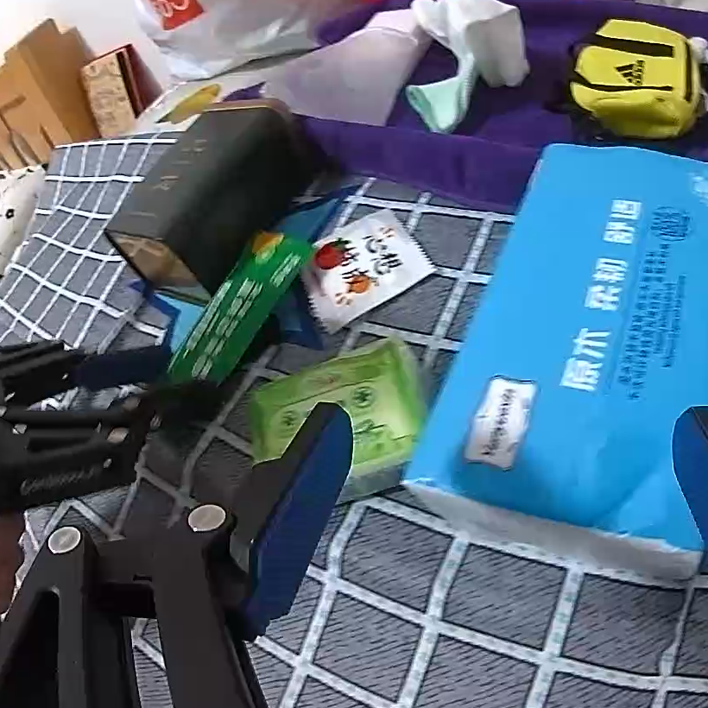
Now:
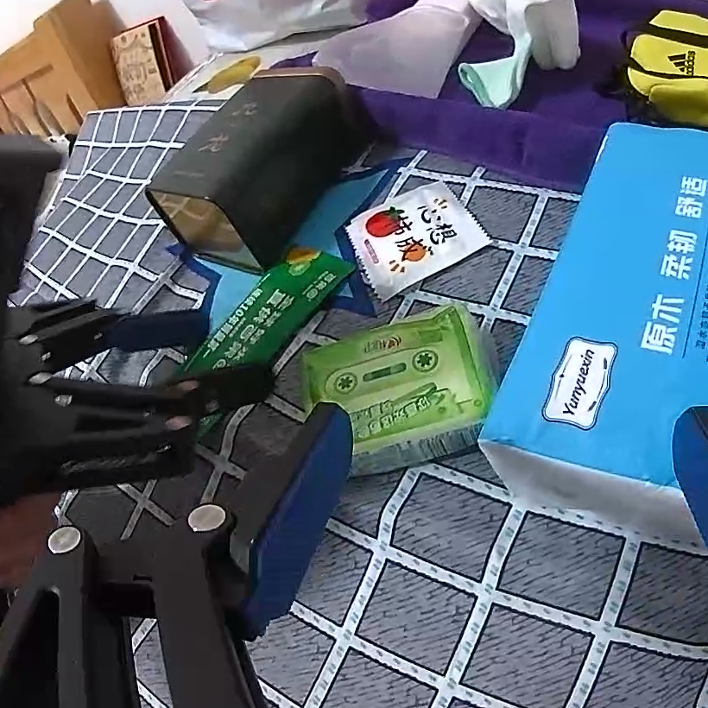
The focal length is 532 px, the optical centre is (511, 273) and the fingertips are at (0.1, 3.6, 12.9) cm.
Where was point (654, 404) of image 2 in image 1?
[577, 441]
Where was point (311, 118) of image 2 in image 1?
[260, 151]
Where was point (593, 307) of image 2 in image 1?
[516, 344]
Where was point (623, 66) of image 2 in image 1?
[568, 81]
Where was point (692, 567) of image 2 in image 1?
[636, 598]
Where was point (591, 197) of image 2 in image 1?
[521, 226]
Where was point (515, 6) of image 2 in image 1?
[457, 26]
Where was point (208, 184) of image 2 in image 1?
[161, 223]
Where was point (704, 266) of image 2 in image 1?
[632, 295]
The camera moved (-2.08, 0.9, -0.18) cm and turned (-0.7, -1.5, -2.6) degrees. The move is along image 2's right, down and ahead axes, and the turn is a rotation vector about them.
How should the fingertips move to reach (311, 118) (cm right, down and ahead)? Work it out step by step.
In image 1: (260, 151)
Lens distortion: too large to triangulate
Depth by eye ≈ 28.5 cm
Right of the camera ≈ -11.7 cm
Down from the camera ≈ -9.0 cm
From the fingertips = (right, down, depth) - fingertips = (-11.7, -9.0, 28.5) - (0.1, 3.6, 12.9) = (-11.8, -12.6, 15.6) cm
Between the fingers? no
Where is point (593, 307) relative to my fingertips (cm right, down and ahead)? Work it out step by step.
In image 1: (516, 344)
Lens distortion: small
Corrected for the turn = (516, 344) rotated by (0.7, 1.5, 2.6) degrees = (527, 338)
Shift in x = 527 - 593 = -66 px
Pixels from centre = 527 - 511 = 16 px
Depth = (focal length · move right - pixels from centre · move ahead) / shift = (532 · (-2.08) - 16 · (-0.18)) / (-66) = (-1106.56 - (-2.88)) / (-66) = -1103.68 / (-66) = 16.7 cm
Right of the camera = (x - centre x) · depth / focal length = (593 - 511) · 16.7 / 532 = 2.6 cm
Down from the camera = (y - centre y) · depth / focal length = (307 - 273) · 16.7 / 532 = 1.1 cm
From the fingertips = (right, down, depth) - fingertips = (2.6, 1.1, 16.7) - (0.1, 3.6, 12.9) = (2.5, -2.5, 3.8) cm
Between the fingers? no
